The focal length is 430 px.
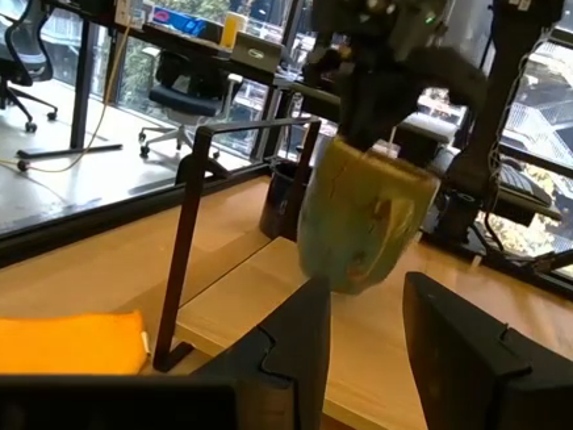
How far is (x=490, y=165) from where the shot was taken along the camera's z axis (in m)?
0.64

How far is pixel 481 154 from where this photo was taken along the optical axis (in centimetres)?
63.9

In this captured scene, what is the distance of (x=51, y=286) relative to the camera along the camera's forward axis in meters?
0.36

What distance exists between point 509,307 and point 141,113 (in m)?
3.49

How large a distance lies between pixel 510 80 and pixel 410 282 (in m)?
0.59

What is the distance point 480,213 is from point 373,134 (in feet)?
1.46

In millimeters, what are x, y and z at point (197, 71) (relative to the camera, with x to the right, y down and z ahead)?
(-649, -1066, 3249)

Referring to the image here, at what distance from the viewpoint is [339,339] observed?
327 millimetres

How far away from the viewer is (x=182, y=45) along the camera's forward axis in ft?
7.22

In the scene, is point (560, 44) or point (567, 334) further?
point (560, 44)

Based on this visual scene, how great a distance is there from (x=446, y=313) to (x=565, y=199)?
341.3 cm

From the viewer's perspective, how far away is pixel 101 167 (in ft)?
9.17

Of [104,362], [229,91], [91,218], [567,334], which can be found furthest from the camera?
[229,91]

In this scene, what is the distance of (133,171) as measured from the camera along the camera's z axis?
9.524 ft

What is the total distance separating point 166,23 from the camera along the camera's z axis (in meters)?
2.33

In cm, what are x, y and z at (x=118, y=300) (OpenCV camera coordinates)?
(-13.9, 7.2, 36.9)

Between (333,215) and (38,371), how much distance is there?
21.9cm

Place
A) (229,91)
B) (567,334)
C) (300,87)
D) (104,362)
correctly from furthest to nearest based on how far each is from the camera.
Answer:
(229,91), (300,87), (567,334), (104,362)

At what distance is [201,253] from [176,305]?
7.31 inches

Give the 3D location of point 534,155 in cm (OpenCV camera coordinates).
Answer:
(175.2, -41.9, 284.6)

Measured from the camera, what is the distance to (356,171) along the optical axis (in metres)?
0.30

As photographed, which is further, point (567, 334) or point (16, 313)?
point (567, 334)
